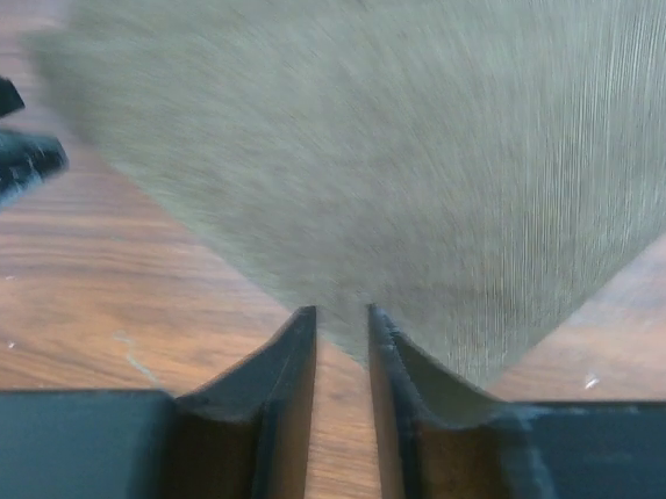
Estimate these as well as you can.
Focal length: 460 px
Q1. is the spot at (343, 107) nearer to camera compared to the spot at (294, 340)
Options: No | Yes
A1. No

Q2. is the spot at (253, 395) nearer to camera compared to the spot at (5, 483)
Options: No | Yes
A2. No

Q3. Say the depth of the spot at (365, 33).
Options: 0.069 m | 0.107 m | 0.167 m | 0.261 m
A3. 0.167 m

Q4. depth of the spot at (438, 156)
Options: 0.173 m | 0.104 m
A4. 0.173 m

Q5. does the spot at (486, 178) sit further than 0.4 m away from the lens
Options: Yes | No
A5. No

